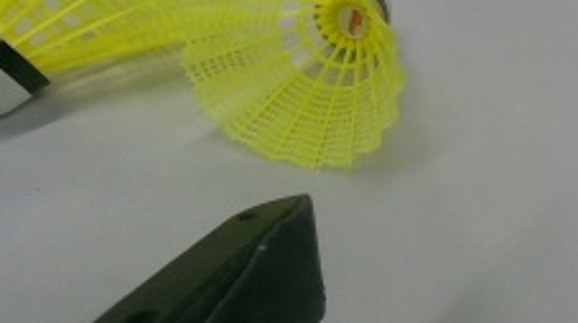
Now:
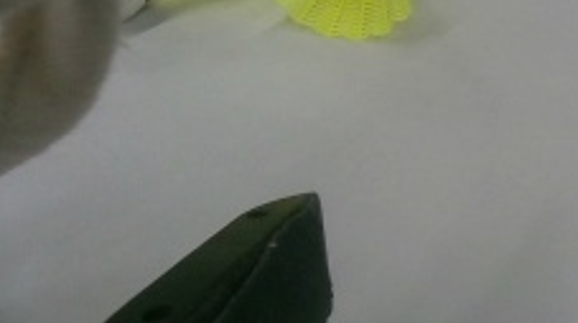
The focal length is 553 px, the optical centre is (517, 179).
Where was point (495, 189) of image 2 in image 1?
out of view
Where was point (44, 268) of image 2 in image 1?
out of view
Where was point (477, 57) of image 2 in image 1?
[463, 205]
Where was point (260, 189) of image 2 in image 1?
out of view
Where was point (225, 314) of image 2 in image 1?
on the gripper
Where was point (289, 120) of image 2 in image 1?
hidden
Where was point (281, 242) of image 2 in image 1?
on the gripper
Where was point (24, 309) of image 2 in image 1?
out of view
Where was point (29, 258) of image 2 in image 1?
out of view
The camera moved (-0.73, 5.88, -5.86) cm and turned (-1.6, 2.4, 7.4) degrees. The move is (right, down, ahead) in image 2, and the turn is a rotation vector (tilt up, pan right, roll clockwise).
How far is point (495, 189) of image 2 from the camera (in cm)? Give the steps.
Match in image 1: out of view, so can't triangulate
Estimated depth ~ 19.1 cm
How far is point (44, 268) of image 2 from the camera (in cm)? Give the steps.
Match in image 1: out of view, so can't triangulate
Estimated depth ~ 14.5 cm
